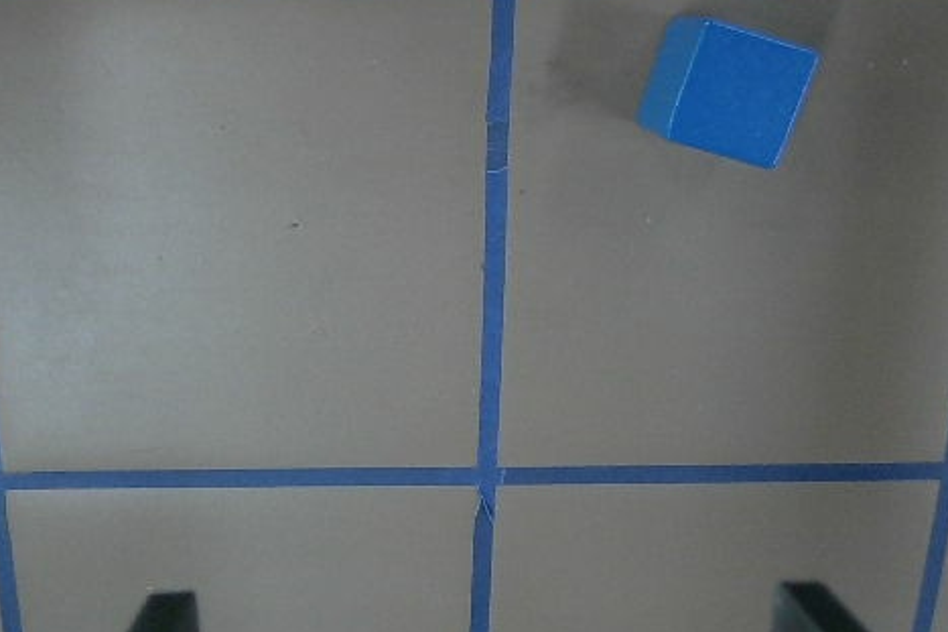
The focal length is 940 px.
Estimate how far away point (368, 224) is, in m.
0.437
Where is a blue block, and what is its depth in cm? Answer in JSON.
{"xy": [727, 86], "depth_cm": 37.2}
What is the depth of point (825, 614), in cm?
13.1
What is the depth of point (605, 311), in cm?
45.1
